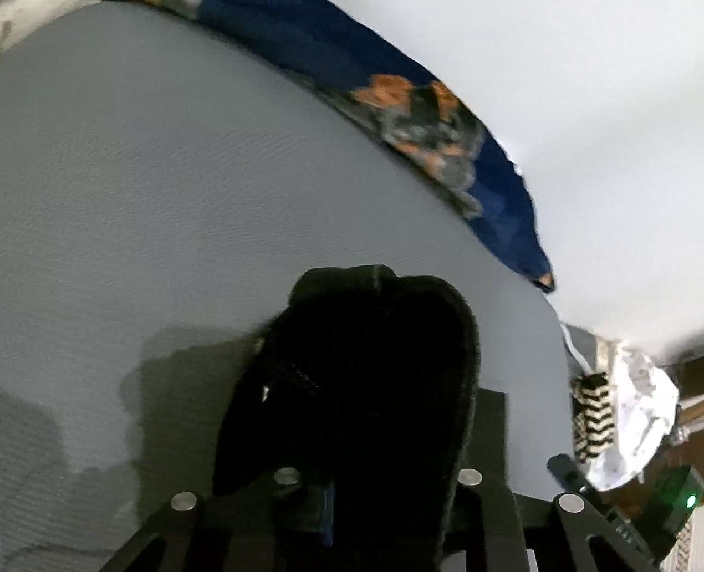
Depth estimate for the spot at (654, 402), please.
36.8 inches
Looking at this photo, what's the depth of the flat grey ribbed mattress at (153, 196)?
9.0 inches
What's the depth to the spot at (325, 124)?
15.9 inches
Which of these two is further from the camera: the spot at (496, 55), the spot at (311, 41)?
the spot at (496, 55)
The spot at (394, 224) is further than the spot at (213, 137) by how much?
5.4 inches
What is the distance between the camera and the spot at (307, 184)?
13.5 inches
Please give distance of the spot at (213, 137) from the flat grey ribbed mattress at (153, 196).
3.6 inches
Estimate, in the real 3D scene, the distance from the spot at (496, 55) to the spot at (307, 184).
14.3 inches
